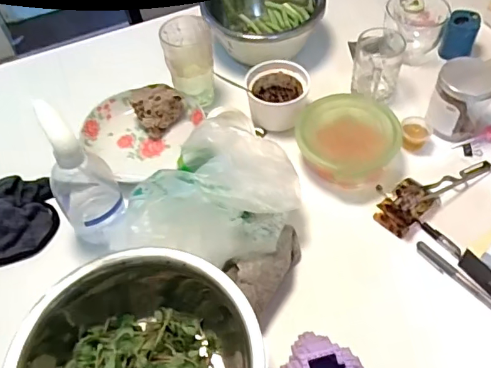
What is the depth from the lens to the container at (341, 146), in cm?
73.2
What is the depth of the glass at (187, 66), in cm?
80.5
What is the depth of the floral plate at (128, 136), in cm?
77.7
